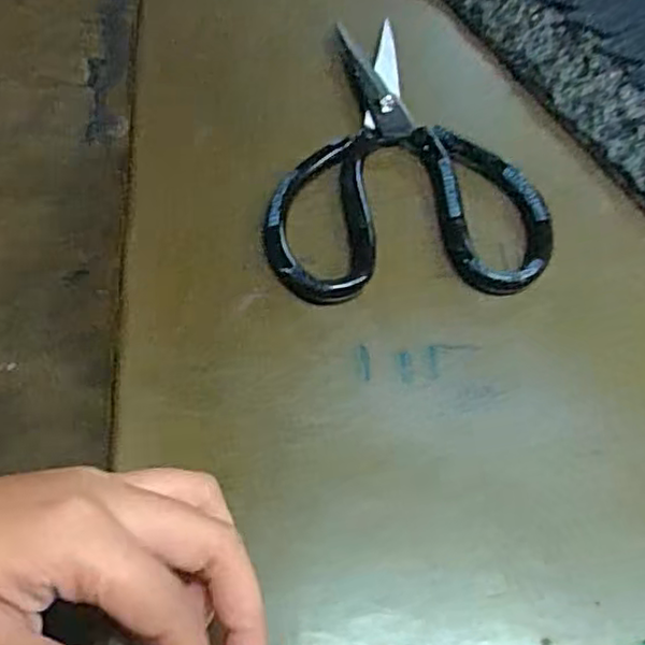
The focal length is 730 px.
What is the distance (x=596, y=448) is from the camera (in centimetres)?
30.6

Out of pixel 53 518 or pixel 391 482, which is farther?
pixel 391 482

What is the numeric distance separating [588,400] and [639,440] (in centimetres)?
2.5

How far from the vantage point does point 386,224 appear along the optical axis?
0.352 metres

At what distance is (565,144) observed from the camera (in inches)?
15.32

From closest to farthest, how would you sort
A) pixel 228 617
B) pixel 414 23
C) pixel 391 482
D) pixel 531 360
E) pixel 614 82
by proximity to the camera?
pixel 228 617, pixel 391 482, pixel 531 360, pixel 614 82, pixel 414 23

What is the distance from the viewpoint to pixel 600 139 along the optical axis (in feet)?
1.251

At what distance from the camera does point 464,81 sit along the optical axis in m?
0.412

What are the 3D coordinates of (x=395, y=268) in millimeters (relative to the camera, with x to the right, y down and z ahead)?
(34, -25, 341)

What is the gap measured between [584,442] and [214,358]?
0.160m

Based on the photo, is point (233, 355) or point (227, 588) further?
point (233, 355)

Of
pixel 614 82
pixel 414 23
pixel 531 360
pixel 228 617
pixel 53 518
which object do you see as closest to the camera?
pixel 53 518

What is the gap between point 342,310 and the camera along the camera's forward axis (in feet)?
1.074

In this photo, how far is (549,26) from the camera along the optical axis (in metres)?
0.409

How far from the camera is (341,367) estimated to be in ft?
1.031

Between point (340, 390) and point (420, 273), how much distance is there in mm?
72

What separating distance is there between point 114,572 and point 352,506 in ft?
0.389

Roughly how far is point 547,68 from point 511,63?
0.066 ft

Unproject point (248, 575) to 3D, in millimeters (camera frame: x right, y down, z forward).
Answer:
(-22, 76, 217)

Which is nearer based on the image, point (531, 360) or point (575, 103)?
point (531, 360)

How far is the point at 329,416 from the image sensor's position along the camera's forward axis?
0.996ft

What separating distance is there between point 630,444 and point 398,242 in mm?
134

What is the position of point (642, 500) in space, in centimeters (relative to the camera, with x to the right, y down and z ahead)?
(13.0, 7.2, 30.0)
